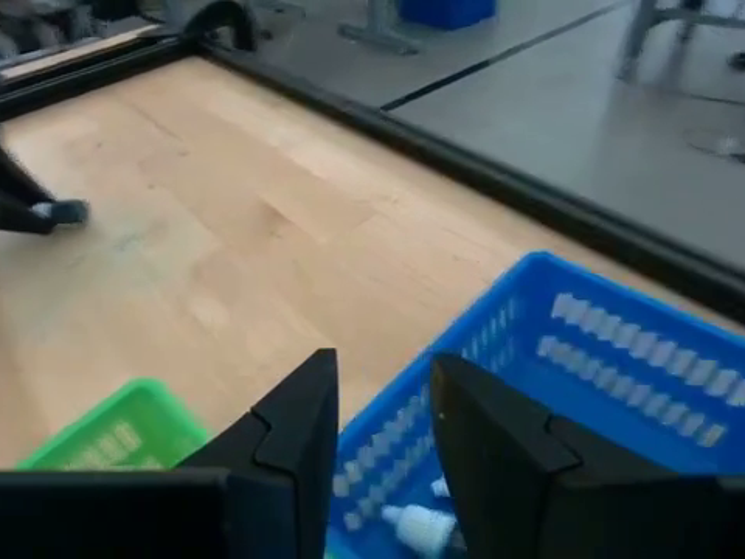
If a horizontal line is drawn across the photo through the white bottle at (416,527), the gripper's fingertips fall above it.
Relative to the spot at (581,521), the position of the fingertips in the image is higher.
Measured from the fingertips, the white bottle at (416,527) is 10.6 centimeters away.
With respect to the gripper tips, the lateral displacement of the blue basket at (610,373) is 11.0 centimeters to the right.
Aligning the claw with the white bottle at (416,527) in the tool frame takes 2.0 centimeters to the right and 9.3 centimeters down.
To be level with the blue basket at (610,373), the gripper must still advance 9.5 centimeters.
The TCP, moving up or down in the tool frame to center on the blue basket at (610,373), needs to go 5.8 centimeters down.
